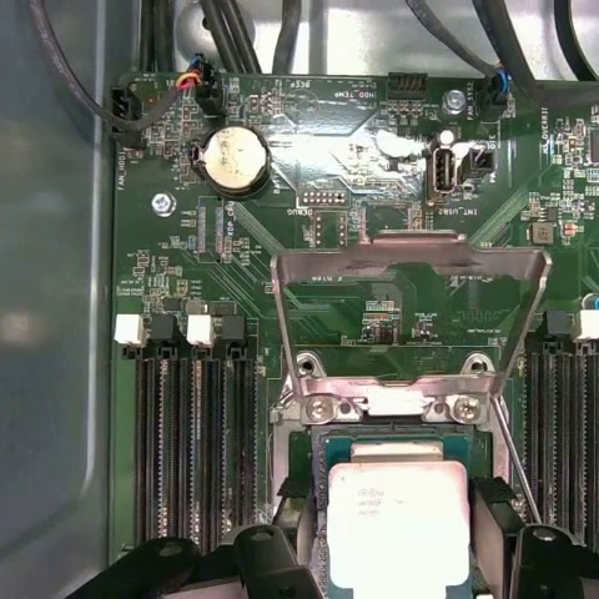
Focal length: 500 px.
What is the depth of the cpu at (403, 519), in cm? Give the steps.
Real size ≈ 4.0 cm
Edges: (326, 519), (469, 519)
Apparent size = 469 − 326 = 143 px
Distance = focal length × real size ÷ apparent size = 500 × 4.0 ÷ 143 = 14.0 cm
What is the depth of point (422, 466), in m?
0.140
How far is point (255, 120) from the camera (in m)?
0.162
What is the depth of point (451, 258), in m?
0.162
